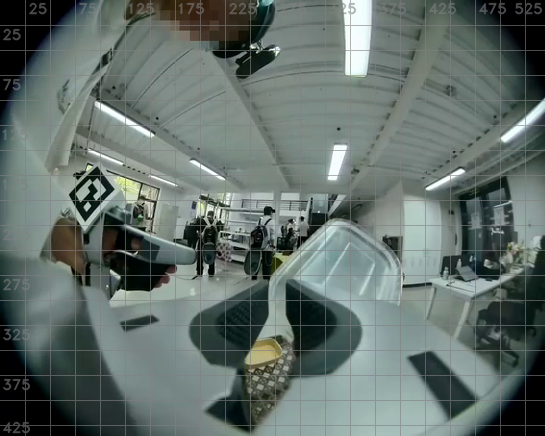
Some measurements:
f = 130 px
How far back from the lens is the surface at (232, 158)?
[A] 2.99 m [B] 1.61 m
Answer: [A] 2.99 m
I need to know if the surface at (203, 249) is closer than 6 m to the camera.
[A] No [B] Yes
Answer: [B] Yes
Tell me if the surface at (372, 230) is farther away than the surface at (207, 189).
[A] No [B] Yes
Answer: [A] No
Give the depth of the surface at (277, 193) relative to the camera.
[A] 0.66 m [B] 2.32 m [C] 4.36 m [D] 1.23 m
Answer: [C] 4.36 m
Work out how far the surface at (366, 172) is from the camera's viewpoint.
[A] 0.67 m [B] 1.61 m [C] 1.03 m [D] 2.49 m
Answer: [D] 2.49 m
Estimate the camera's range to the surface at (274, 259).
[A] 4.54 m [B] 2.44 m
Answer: [B] 2.44 m
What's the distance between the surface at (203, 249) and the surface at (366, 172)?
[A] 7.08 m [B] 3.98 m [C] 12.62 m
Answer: [B] 3.98 m
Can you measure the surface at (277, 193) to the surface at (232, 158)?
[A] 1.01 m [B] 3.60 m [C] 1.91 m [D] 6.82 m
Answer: [C] 1.91 m
